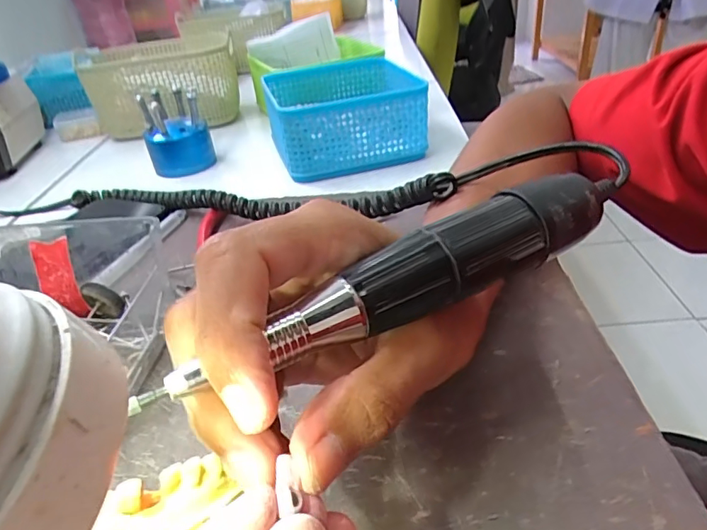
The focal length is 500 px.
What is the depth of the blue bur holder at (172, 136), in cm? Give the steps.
Opposite edges: (155, 89), (184, 176)
Actual size ≈ 8.7 cm
Size in the image = sqrt((184 - 155)^2 + (176 - 89)^2) = 92 px
Depth = focal length * actual size / size in the image = 500 * 8.7 / 92 = 47.3 cm
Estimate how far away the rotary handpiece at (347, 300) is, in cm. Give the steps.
Opposite edges: (127, 407), (613, 184)
Actual size ≈ 16.0 cm
Size in the image = sqrt((613 - 127)^2 + (407 - 184)^2) = 535 px
Depth = focal length * actual size / size in the image = 500 * 16.0 / 535 = 15.0 cm
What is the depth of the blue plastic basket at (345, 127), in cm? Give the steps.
Opposite edges: (270, 131), (428, 102)
Actual size ≈ 15.1 cm
Size in the image = sqrt((428 - 270)^2 + (131 - 102)^2) = 161 px
Depth = focal length * actual size / size in the image = 500 * 15.1 / 161 = 46.9 cm
